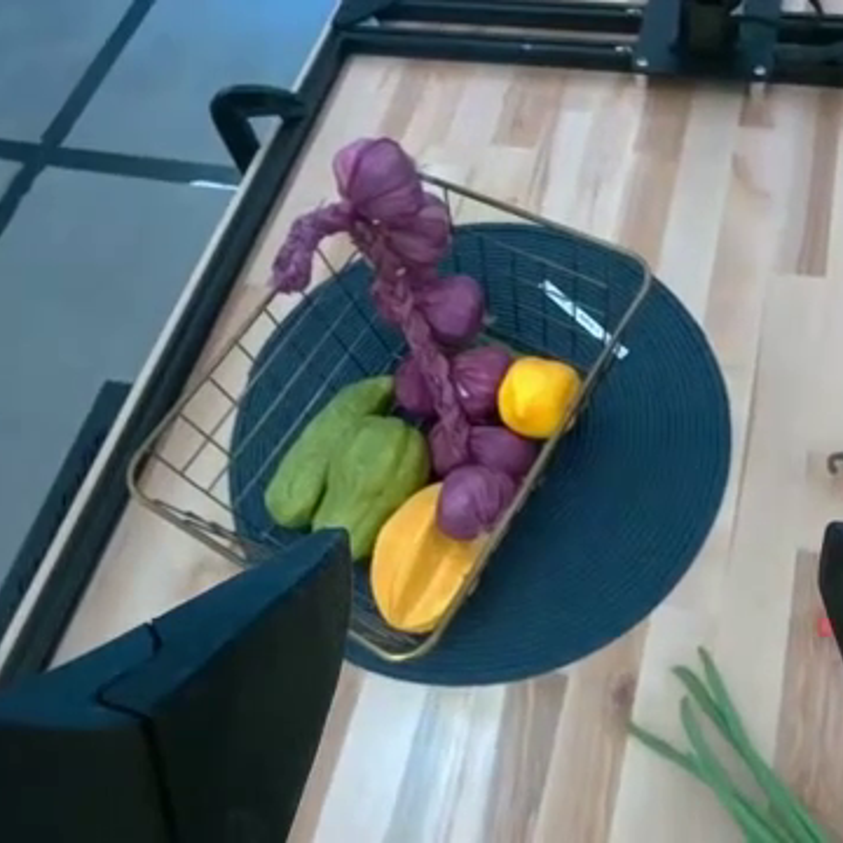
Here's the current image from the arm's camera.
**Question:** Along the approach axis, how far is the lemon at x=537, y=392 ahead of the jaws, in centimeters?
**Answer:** 38.2 cm

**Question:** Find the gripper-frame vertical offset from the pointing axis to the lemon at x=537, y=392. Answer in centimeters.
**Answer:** 9.2 cm down

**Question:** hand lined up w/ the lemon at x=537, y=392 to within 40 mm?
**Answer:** no

